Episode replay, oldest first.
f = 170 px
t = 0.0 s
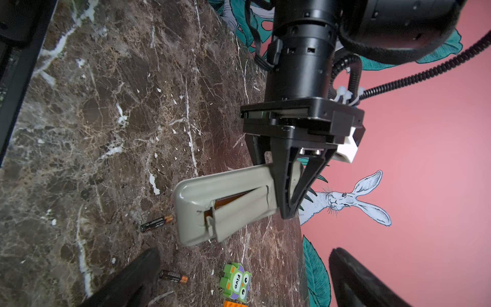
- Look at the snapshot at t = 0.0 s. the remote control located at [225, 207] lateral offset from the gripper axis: 1.2 centimeters left.
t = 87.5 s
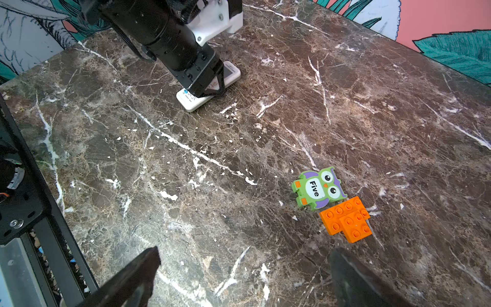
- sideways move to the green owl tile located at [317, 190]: 11.3 centimeters right.
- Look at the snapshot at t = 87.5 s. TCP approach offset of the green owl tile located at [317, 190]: 14.7 centimeters.
